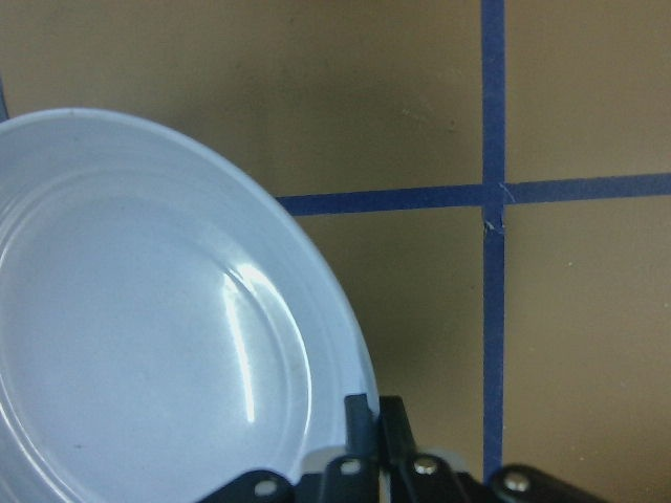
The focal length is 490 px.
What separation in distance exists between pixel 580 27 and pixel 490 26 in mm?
37

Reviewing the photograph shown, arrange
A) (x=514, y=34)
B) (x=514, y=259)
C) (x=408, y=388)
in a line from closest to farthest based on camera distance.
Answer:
(x=514, y=34), (x=514, y=259), (x=408, y=388)

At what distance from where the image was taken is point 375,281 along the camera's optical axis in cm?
24.0

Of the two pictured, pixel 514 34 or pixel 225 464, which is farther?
pixel 514 34

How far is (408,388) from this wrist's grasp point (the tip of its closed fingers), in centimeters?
9.6

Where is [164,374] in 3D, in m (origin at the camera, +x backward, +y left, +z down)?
(-0.181, 0.064, 0.046)

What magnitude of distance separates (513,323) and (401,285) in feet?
0.189

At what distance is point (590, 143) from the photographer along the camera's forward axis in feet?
0.708

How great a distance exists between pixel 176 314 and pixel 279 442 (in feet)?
0.196

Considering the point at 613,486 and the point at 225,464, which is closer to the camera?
the point at 225,464

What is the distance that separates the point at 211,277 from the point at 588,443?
0.209 meters

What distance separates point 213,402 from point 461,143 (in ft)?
0.500

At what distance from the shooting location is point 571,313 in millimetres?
234

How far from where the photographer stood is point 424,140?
0.731 ft

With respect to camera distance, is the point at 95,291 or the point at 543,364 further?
the point at 543,364

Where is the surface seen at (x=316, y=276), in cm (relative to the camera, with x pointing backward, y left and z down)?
(-16.5, 0.7, 0.8)

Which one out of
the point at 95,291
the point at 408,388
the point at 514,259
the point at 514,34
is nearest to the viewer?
the point at 95,291

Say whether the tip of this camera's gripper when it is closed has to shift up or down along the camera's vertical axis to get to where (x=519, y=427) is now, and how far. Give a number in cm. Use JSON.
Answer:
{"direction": "down", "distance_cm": 3.3}

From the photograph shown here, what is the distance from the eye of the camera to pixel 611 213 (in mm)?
222

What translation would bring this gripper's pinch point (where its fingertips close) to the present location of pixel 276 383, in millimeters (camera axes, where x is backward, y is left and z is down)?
(-16, 34, -10)

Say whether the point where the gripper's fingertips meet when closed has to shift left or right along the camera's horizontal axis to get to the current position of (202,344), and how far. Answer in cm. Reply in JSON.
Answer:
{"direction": "left", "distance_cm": 6.1}

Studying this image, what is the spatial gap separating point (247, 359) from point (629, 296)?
179mm

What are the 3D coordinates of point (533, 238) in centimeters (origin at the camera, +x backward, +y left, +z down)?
(-22.8, -9.1, -0.6)

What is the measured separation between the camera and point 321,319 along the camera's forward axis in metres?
0.167

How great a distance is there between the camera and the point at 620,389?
0.240 metres

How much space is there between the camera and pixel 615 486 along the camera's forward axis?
0.253m

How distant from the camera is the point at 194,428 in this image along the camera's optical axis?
0.600 ft
